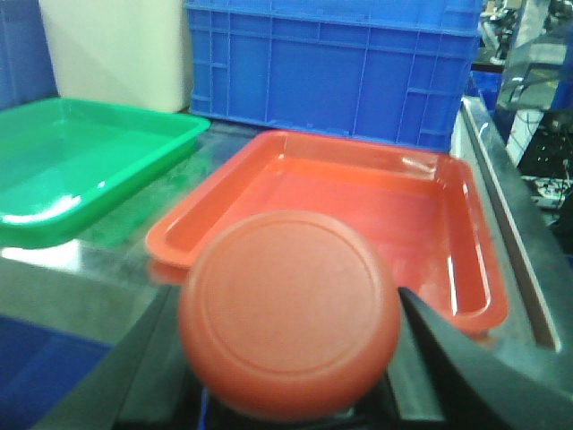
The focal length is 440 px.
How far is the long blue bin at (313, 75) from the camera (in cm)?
64.1
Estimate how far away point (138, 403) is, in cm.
7.8
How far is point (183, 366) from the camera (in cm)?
9.6
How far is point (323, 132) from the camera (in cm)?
67.5
